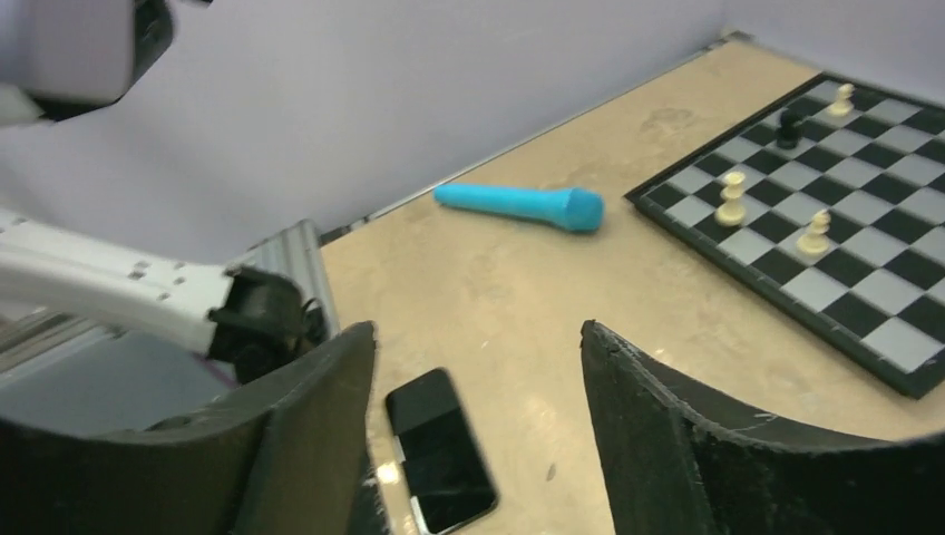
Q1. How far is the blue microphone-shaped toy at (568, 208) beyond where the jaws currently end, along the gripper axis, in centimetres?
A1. Around 33.3 centimetres forward.

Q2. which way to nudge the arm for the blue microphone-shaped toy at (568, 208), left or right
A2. For the blue microphone-shaped toy at (568, 208), it's right.

